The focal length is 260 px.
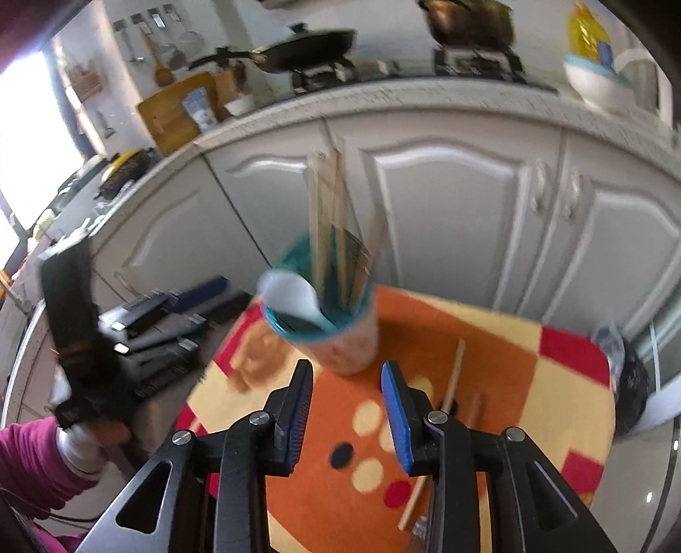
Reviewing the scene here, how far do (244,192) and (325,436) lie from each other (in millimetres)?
722

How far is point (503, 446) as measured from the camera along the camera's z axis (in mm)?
62

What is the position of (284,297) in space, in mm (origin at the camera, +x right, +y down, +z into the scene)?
(-59, -4, 259)

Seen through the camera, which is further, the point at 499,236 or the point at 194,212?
the point at 194,212

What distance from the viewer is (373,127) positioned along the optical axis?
1.334 feet

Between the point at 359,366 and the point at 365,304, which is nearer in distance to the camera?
the point at 365,304

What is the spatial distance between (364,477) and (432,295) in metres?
0.592

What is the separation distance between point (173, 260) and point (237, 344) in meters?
0.454

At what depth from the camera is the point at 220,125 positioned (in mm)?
697

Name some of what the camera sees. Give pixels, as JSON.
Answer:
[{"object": "magenta sleeve", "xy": [30, 464]}]

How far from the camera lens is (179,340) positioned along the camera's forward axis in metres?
0.143

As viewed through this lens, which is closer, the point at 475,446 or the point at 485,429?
the point at 475,446

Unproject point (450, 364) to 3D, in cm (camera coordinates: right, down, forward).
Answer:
(13.3, 7.7, 29.9)

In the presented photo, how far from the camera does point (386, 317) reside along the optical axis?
36.7 centimetres

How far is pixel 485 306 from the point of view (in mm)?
666

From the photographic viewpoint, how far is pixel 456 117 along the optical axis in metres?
0.320

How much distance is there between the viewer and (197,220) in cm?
69.5

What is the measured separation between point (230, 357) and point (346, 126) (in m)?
0.474
